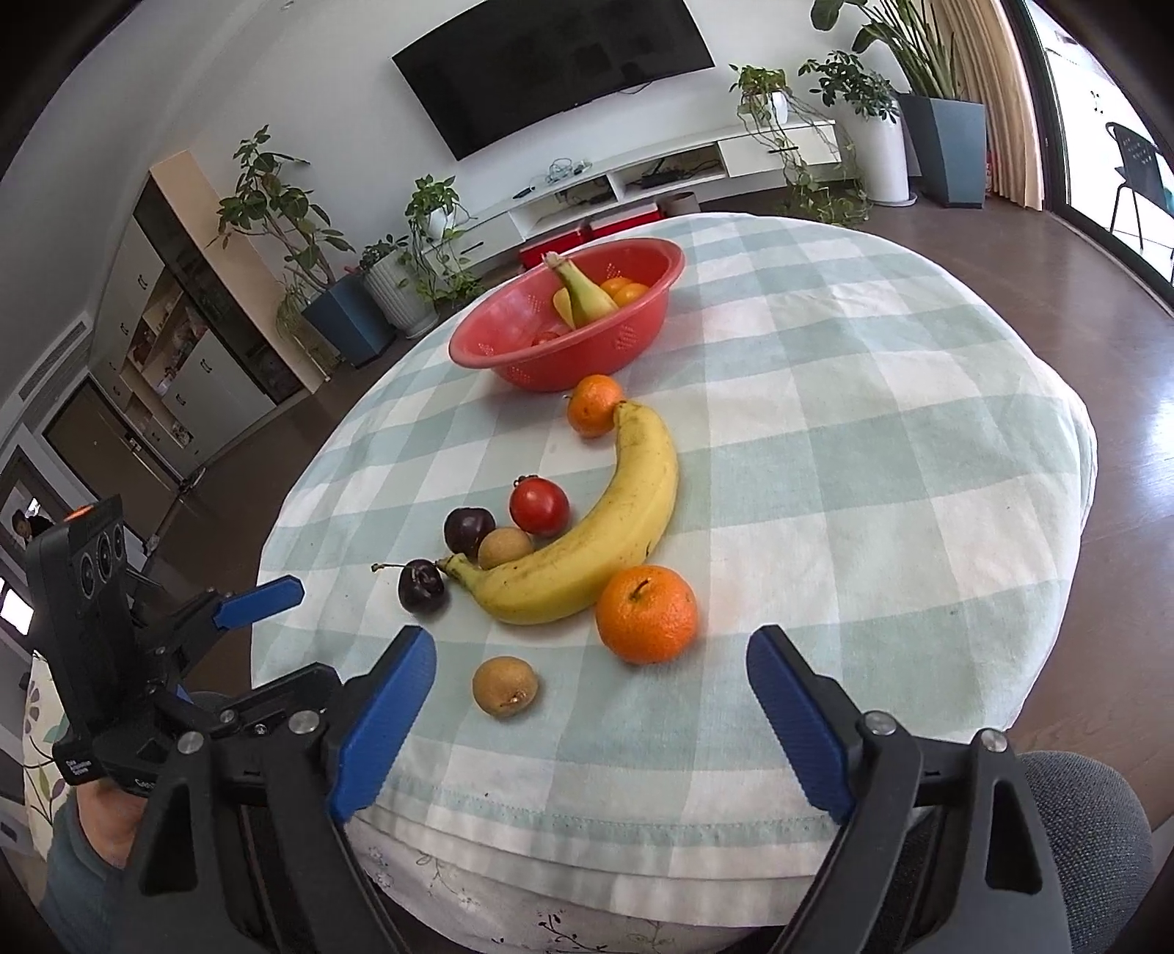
The breadth of the round orange tangerine is about 3.8 cm.
The red plastic colander bowl at (632, 338) and the long yellow banana at (602, 529) sit about 15.8 cm from each other.
Relative to the camera, the tabletop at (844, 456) sits at a depth of 19.1 cm.
